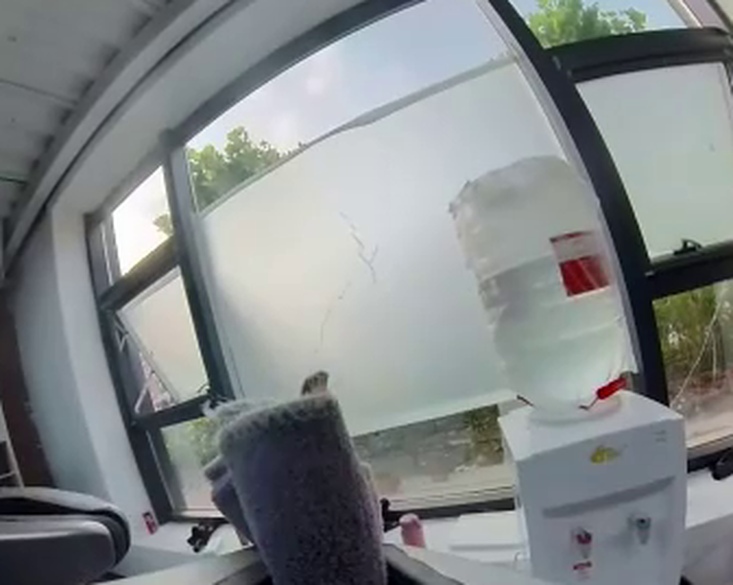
<question>Who is nearer to the camera, the thick folded grey cloth @ column 306, row 494 or the spot at column 321, row 317?</question>
<answer>the thick folded grey cloth @ column 306, row 494</answer>
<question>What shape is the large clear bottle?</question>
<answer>Roughly cylindrical</answer>
<question>how much further is the spot at column 103, row 439 than the spot at column 594, row 145 from the cam
[centimetres]</question>
<answer>51 cm</answer>
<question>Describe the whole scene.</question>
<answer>This is a tilted indoor view toward a row of dark-framed windows, partly covered with a frosted layer, with green trees outside. A white water dispenser holding a large clear bottle stands on the right, and a fuzzy grey cloth is in the foreground. Part of a dark, rounded object shows at the lower left.</answer>
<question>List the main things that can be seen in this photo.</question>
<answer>Windows, water dispenser with bottle, grey cloth, trees</answer>
<question>Quick one: depth of the spot at column 103, row 317 in centimetres?</question>
<answer>183 cm</answer>
